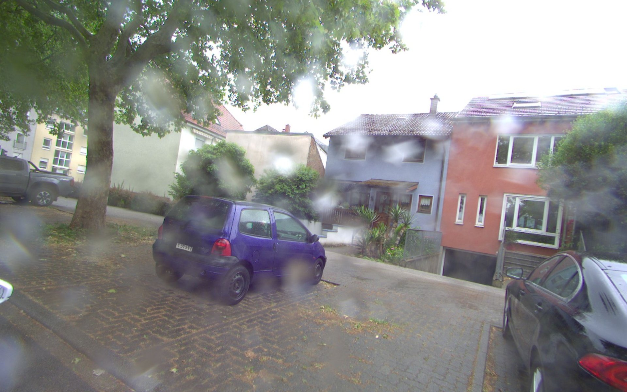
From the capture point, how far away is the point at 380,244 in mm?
11963

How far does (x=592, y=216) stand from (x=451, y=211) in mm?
6727

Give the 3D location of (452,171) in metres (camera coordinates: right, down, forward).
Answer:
(6.80, -1.57, 15.98)

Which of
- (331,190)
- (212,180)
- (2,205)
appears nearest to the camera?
(2,205)

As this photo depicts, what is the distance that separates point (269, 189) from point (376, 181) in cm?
592

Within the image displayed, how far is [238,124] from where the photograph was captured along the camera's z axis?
35.5 metres

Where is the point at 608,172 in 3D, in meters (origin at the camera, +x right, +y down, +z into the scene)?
(7.59, -0.80, 8.34)

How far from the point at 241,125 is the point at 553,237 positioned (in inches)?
1195

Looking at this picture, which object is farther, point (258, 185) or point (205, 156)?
point (258, 185)

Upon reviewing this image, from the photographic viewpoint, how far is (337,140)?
19.5 meters

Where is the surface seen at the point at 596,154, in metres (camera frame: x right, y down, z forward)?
(7.41, -1.27, 8.49)

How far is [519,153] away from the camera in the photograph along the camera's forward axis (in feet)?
58.3

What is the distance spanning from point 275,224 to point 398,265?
268 inches

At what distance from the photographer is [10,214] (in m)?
10.2

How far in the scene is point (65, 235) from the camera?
7.20 m

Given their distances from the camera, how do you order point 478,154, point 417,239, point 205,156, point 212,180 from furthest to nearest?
point 212,180
point 205,156
point 478,154
point 417,239

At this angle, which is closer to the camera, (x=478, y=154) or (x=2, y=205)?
(x=2, y=205)

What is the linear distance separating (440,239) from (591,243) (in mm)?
5756

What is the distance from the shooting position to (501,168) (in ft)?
48.9

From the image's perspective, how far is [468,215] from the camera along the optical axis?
1544cm

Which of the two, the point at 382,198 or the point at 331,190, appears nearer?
the point at 382,198

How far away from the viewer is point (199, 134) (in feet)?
89.8

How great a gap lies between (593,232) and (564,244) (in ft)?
3.03
